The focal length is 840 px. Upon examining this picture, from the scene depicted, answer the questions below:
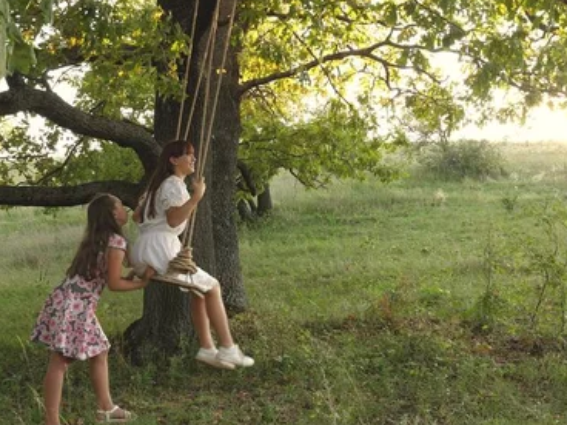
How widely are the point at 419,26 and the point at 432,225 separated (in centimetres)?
1201

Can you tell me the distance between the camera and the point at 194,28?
9271mm

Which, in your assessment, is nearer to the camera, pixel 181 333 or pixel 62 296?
pixel 62 296

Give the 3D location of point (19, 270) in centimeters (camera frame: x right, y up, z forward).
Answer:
(-608, -133, 1941)

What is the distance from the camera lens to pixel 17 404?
853 centimetres

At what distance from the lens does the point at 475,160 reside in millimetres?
33849

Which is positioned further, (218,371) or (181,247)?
(218,371)

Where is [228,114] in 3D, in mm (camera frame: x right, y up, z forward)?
(-775, 1386, 11934)

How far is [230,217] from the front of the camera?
12.1 meters

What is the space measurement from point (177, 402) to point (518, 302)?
15.3 feet

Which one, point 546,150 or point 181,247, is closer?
point 181,247

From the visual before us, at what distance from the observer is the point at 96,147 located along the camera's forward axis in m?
14.3

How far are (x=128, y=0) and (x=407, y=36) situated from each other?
4591mm

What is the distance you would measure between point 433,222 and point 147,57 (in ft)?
46.6

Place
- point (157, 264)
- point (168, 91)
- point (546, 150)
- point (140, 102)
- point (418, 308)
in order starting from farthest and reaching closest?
point (546, 150)
point (140, 102)
point (418, 308)
point (168, 91)
point (157, 264)

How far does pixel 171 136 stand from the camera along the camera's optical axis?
32.9 ft

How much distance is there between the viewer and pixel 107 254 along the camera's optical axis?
6986 millimetres

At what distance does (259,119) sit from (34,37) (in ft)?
21.2

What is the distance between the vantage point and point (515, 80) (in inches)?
459

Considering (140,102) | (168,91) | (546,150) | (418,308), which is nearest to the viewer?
(168,91)

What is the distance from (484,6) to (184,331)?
17.5 ft

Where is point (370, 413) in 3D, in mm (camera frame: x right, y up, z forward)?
(800, -1849, 7738)

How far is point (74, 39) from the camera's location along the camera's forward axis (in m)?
10.5
